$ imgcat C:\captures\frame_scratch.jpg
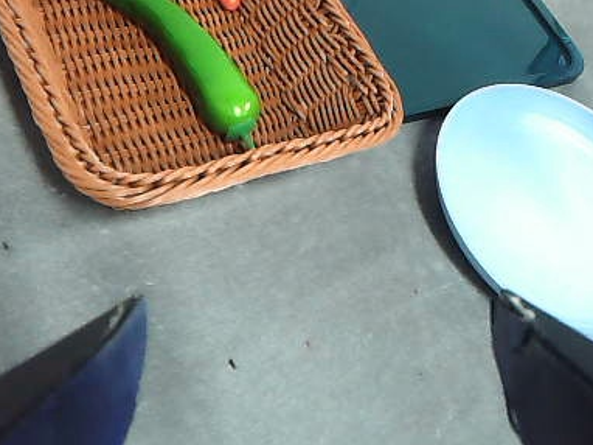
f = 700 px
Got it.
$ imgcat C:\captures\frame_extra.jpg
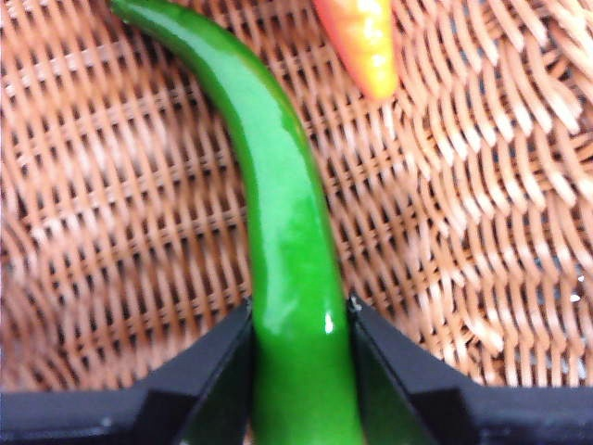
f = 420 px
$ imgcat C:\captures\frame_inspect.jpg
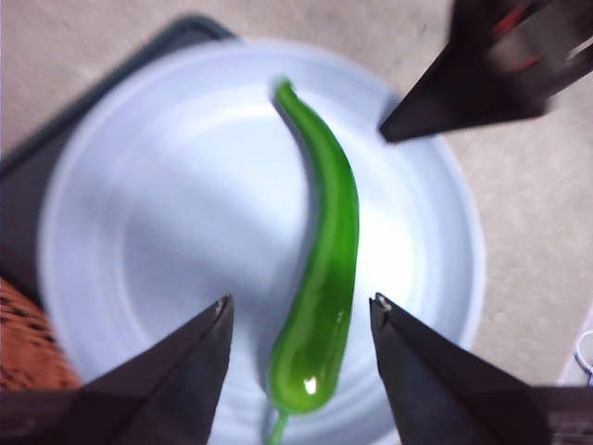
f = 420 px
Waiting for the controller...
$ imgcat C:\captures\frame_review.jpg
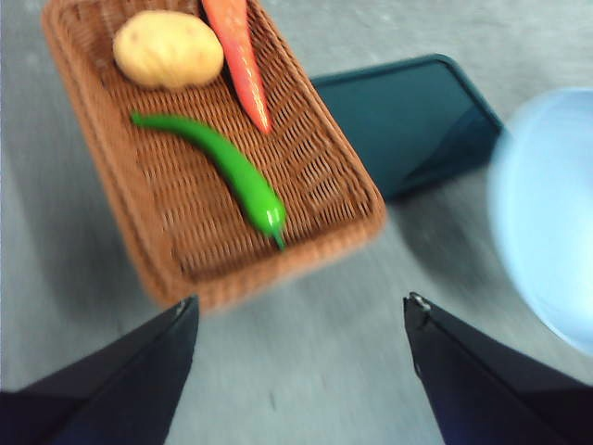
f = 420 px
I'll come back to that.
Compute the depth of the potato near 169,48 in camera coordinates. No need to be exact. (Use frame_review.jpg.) 359 mm
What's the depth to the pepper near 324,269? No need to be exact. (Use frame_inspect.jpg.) 220 mm
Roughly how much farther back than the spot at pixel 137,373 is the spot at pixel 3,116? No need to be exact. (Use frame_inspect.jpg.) 241 mm
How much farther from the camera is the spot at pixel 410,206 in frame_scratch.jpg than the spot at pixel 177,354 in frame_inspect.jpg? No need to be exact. 355 mm
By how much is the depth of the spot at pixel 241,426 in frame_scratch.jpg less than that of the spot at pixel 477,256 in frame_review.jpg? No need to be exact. 81 mm
